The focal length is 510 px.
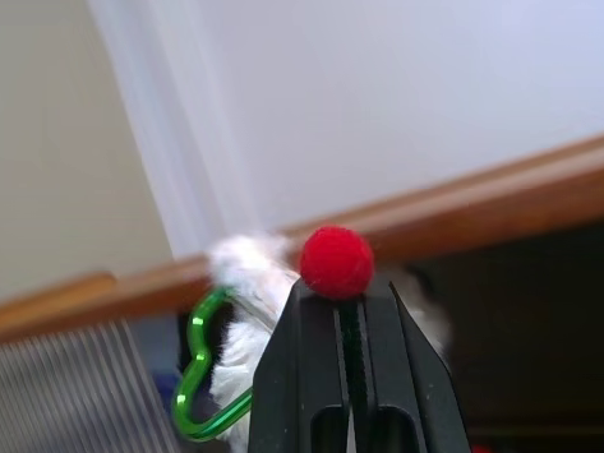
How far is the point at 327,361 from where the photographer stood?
7.7 centimetres

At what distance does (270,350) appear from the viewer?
0.270 feet

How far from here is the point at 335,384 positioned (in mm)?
73

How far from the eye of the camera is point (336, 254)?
3.48 inches

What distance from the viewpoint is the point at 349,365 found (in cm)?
8.1

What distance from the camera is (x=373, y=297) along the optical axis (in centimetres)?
8.7

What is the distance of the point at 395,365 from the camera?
0.246 feet

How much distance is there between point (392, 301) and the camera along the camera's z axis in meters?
0.087
